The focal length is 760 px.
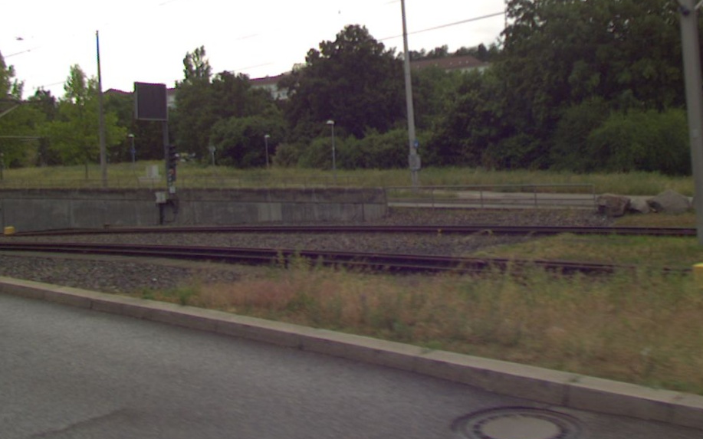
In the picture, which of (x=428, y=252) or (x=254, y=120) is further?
(x=254, y=120)

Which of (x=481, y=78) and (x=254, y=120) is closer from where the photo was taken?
(x=481, y=78)

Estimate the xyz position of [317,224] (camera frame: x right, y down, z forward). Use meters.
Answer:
(-1.30, 0.14, 28.94)

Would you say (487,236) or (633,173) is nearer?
(487,236)

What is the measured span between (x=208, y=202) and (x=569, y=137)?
22.5 m

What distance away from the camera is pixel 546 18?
159 ft

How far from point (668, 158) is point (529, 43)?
14.2m

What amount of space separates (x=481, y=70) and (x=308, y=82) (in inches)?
825

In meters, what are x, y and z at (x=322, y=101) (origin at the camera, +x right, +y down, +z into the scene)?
(-2.55, -10.06, 66.47)

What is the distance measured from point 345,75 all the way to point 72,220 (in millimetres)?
31420

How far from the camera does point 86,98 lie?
65014 mm

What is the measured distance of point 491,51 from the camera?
5499 centimetres

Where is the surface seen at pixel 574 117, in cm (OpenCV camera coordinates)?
(1307, -583, 4437)

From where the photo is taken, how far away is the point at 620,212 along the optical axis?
886 inches

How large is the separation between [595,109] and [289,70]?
106ft

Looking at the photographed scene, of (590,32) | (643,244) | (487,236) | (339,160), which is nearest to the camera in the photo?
(643,244)

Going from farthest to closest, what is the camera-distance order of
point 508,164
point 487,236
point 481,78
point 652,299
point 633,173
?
point 481,78, point 508,164, point 633,173, point 487,236, point 652,299

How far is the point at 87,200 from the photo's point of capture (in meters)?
39.9

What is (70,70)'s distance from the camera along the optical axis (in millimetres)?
63247

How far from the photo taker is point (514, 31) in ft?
176

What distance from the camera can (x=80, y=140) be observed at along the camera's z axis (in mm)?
62592

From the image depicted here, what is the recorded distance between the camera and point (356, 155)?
5837 centimetres

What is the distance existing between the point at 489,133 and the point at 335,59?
65.5 ft
